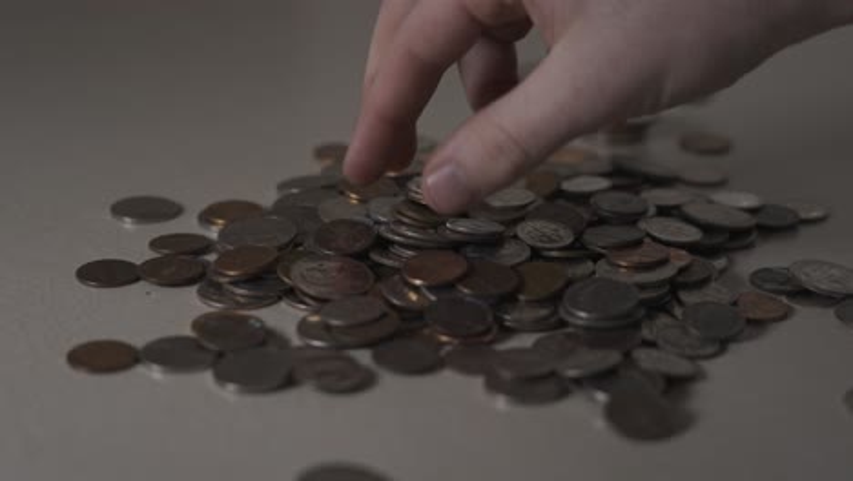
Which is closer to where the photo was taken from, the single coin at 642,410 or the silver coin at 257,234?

single coin

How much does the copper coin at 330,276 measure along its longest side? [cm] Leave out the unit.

2.3

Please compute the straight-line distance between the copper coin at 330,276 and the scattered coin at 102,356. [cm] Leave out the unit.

6.6

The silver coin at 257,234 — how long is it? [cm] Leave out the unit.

2.3

